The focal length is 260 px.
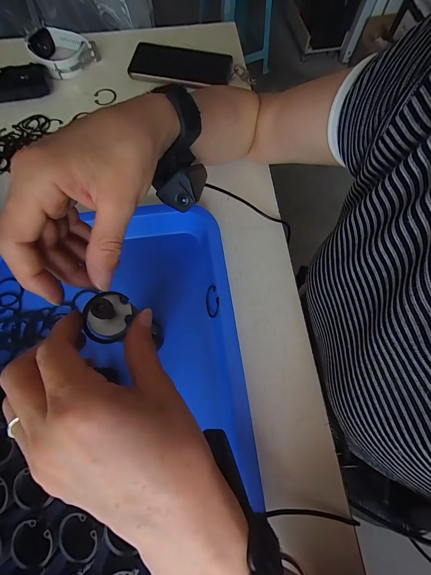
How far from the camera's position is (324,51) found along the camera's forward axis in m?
1.492

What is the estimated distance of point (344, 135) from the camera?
0.235 meters

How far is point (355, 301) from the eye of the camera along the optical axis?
0.231 m

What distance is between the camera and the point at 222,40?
50.2 centimetres

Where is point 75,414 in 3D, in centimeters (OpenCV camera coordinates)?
(-5.9, 5.4, 11.3)

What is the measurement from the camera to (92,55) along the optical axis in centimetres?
43.9

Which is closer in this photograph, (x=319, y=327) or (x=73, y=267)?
(x=73, y=267)

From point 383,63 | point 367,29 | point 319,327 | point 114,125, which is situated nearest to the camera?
point 114,125

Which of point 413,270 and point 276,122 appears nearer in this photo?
point 413,270

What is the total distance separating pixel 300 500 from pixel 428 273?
0.787ft

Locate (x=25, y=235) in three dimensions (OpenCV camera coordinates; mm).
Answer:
(-101, -28, 140)

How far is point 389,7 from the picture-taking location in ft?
3.981

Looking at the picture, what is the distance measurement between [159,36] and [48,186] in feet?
1.701

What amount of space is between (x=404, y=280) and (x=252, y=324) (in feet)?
0.522

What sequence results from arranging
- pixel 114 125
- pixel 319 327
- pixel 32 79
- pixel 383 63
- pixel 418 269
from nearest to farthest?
pixel 114 125 < pixel 418 269 < pixel 383 63 < pixel 319 327 < pixel 32 79

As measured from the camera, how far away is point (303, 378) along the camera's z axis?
0.290 meters

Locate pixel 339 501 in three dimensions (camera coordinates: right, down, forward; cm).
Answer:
(11.8, 20.4, 25.6)

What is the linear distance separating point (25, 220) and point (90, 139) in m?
0.056

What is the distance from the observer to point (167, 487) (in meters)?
0.119

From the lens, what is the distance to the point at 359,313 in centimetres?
22.8

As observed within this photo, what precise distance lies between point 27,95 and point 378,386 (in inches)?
23.13

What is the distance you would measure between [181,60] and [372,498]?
2.256ft
